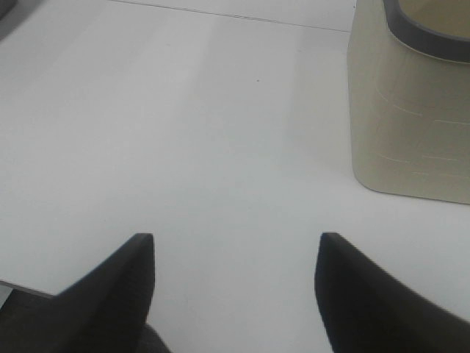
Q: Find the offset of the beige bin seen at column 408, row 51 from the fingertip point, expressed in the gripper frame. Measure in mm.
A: right 142, then up 50, then forward 203
